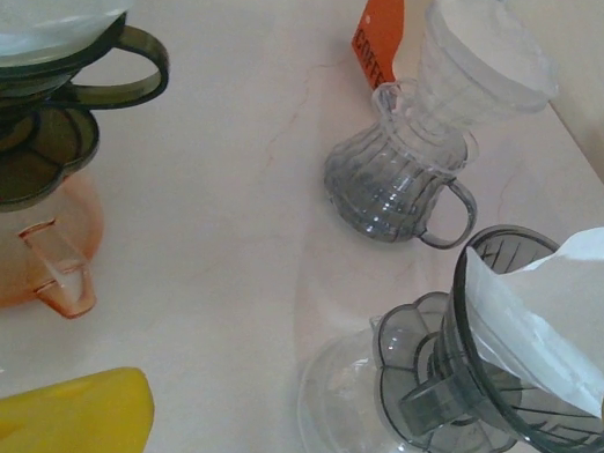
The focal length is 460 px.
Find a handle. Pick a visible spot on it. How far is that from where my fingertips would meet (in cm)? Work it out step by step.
Where the fingertips would meet: at (378, 391), depth ≈ 9.4 cm
Handle: at (65, 291), depth ≈ 21.0 cm
Forward = object depth - fingertip depth = 21.0 - 9.4 = 11.6 cm
Right of the fingertips ≈ -14.4 cm
Down from the fingertips ≈ -0.3 cm
Total distance = √(forward² + right² + down²) = √(11.6² + (-14.4)² + (-0.3)²) = 18.5 cm
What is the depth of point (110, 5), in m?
0.154
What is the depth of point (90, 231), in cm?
27.9
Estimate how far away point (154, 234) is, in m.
0.307
